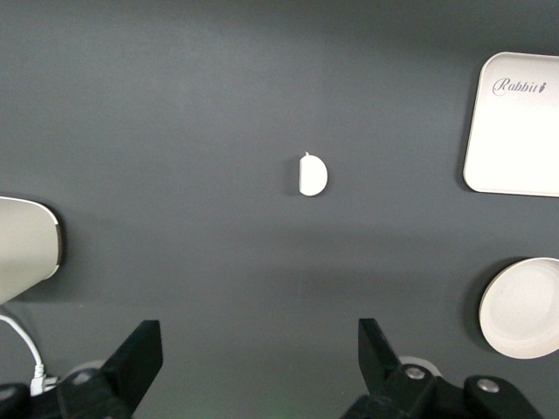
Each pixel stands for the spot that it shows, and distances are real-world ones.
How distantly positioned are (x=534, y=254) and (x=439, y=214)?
20.1 cm

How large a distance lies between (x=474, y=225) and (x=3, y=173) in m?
0.791

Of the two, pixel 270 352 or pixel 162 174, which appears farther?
pixel 270 352

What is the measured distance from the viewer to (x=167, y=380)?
626 millimetres

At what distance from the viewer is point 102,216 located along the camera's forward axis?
1.835ft

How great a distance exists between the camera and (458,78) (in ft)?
1.772

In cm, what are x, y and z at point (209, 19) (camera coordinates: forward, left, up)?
(50.7, 11.0, 29.2)

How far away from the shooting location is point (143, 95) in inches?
20.64

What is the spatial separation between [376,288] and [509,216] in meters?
0.267

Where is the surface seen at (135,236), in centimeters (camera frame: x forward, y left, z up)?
(56.9, 24.7, -4.0)

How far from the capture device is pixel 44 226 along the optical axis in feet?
1.696

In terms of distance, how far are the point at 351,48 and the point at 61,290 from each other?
0.629 metres

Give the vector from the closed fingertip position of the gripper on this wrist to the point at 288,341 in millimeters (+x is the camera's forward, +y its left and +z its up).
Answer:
(456, -22, -174)

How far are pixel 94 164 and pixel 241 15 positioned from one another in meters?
0.328

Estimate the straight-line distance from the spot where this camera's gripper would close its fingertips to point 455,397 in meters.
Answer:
0.089

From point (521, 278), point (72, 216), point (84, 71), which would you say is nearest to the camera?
point (84, 71)

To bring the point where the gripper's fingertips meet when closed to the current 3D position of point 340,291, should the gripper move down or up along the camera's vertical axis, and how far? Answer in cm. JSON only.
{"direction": "down", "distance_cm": 7.9}

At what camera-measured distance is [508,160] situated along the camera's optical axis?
1.859 feet

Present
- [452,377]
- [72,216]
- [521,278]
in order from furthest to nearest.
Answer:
[452,377]
[521,278]
[72,216]

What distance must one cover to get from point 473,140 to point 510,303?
31.1 cm

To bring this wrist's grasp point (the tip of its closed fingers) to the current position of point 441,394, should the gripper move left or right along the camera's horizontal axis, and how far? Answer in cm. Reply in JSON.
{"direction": "right", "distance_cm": 5.9}

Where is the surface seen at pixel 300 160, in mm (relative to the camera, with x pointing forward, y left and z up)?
(556, -29, 87)

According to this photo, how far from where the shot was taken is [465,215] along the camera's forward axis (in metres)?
0.587

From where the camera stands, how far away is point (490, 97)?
21.43 inches

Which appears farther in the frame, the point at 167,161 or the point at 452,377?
the point at 452,377

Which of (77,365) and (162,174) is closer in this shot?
(162,174)

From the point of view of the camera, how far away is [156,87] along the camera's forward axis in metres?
0.523
